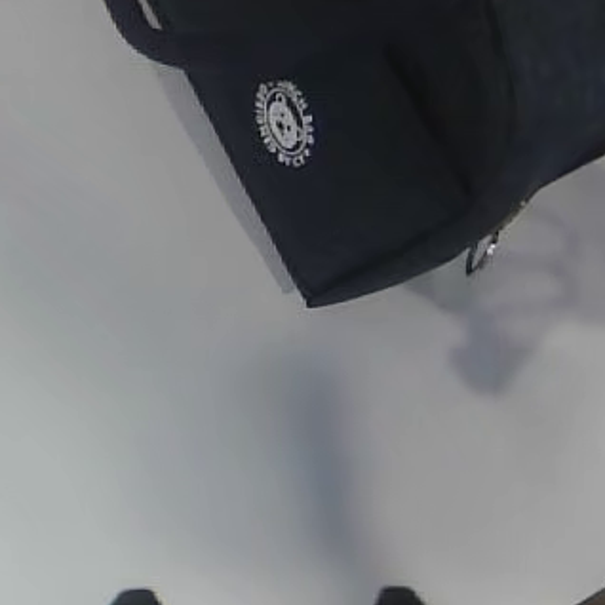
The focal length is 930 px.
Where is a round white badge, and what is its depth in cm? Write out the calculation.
Pixel: (282, 111)
Opposite edges: (280, 80), (290, 165)
Apparent size = √((290 - 280)² + (165 - 80)²) = 86 px
True size ≈ 3.4 cm
Distance from the camera = focal length · true size / apparent size = 930 · 3.4 / 86 = 36.8 cm
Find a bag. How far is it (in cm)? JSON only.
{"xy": [392, 117], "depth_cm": 31.3}
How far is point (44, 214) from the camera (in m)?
0.43
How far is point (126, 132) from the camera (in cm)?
44.4
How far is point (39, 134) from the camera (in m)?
0.44
